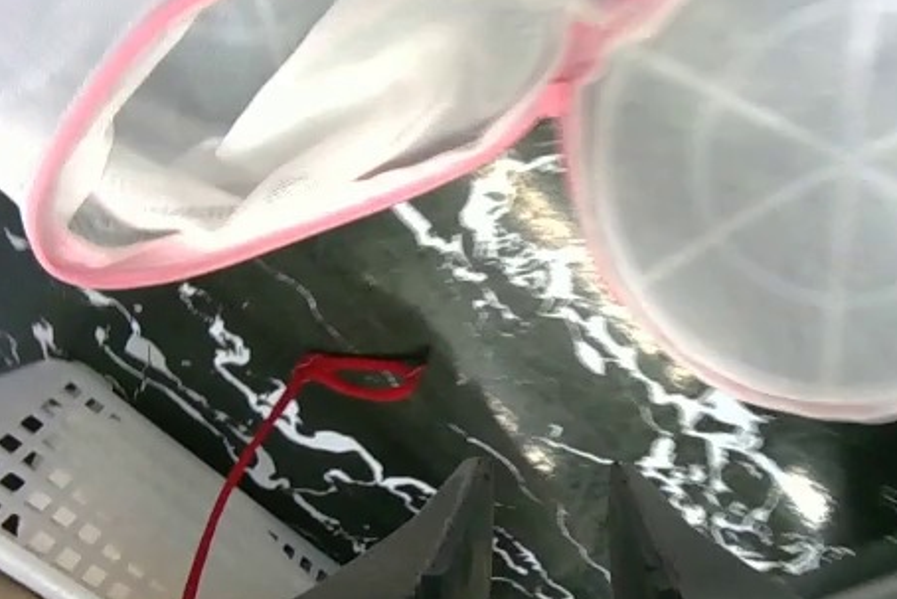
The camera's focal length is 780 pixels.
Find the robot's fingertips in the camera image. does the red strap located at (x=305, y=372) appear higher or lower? Higher.
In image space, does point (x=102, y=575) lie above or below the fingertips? Below.
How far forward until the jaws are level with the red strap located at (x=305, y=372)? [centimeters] 12.2 cm.
